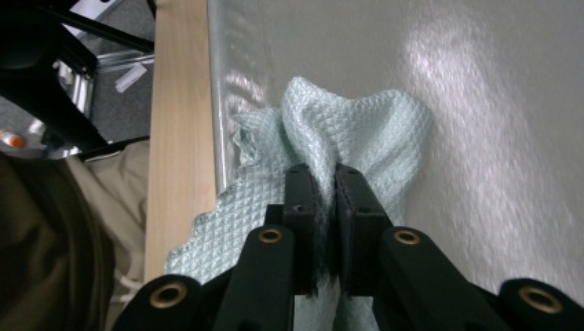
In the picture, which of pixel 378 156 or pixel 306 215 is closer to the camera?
pixel 306 215

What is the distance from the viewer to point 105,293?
363 mm

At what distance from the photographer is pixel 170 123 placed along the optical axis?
1.211ft

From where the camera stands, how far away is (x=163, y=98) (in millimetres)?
384

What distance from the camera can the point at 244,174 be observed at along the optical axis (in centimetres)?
14.3

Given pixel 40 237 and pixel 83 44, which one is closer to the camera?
pixel 40 237

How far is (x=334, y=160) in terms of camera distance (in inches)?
4.78

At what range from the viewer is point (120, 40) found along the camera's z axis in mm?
1174

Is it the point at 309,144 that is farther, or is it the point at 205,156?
the point at 205,156

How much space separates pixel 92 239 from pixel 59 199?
0.07m

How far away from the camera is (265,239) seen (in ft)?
0.23

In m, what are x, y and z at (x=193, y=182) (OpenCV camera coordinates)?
(-0.110, 0.020, 0.336)

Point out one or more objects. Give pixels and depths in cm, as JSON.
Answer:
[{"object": "pale mint cloth", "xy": [358, 127], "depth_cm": 14.3}]

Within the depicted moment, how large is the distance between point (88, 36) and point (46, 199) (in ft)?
4.23

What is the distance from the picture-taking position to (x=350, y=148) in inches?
5.48

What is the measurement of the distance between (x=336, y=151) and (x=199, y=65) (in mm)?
325

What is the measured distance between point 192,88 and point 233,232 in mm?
306

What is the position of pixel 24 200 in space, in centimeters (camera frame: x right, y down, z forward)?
(-32.2, 4.3, 35.7)
